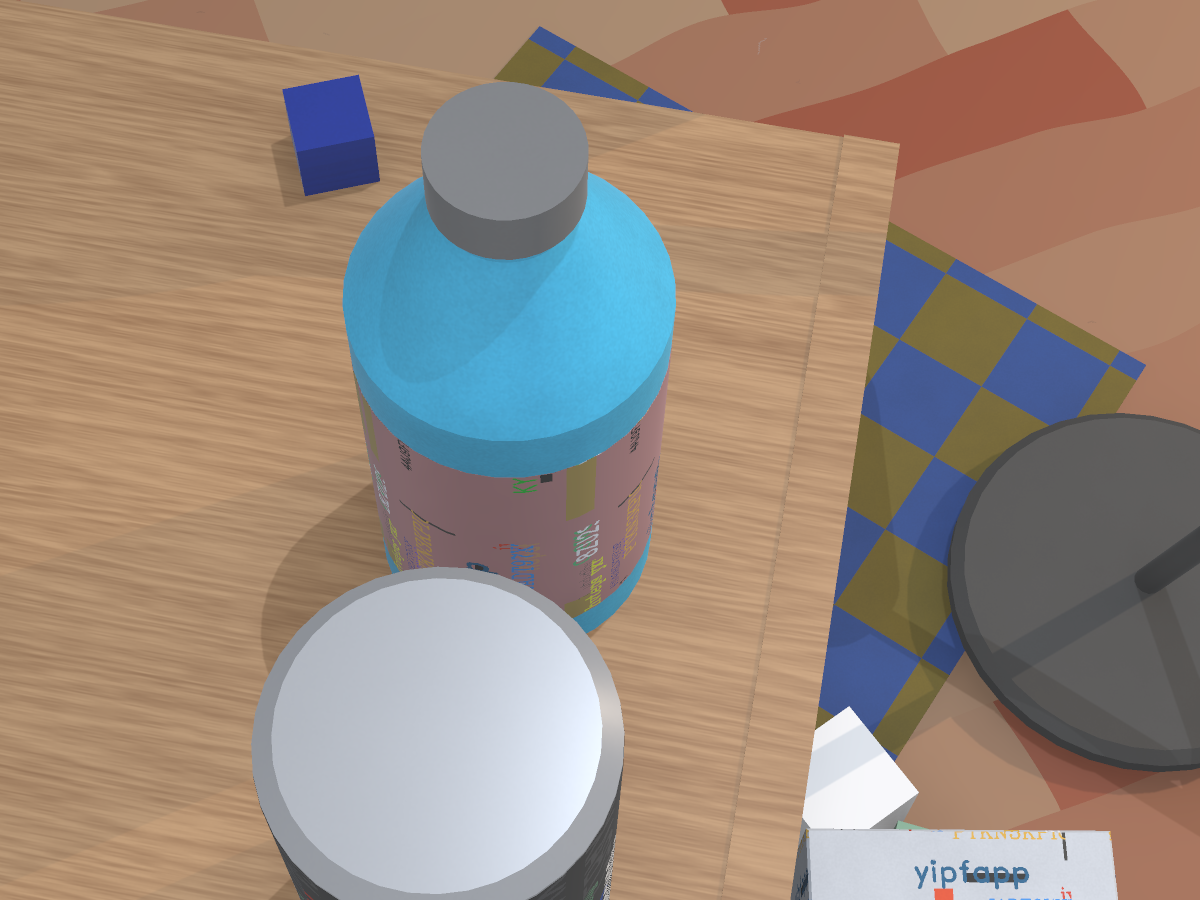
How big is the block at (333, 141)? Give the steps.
Actual size ≈ 2.9 cm
Edges: (322, 82), (342, 188)
Apparent size = √((342 − 322)² + (188 − 82)²) = 108 px
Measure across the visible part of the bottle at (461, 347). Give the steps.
Actual size ≈ 6.4 cm
Edges: (347, 335), (668, 370)
Apparent size = √((668 − 347)² + (370 − 335)²) = 323 px
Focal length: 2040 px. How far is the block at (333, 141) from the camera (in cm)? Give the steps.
Depth = focal length × actual size ÷ apparent size = 2040 × 2.9 ÷ 108 = 54.8 cm
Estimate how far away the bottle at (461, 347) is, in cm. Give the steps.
Depth = focal length × actual size ÷ apparent size = 2040 × 6.4 ÷ 323 = 40.4 cm
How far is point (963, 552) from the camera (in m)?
0.857
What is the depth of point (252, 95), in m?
0.567
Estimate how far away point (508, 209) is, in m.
0.359
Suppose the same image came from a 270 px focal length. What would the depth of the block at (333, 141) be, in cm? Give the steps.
Depth = focal length × actual size ÷ apparent size = 270 × 2.9 ÷ 108 = 7.2 cm
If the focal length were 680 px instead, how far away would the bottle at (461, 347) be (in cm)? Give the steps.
Depth = focal length × actual size ÷ apparent size = 680 × 6.4 ÷ 323 = 13.5 cm
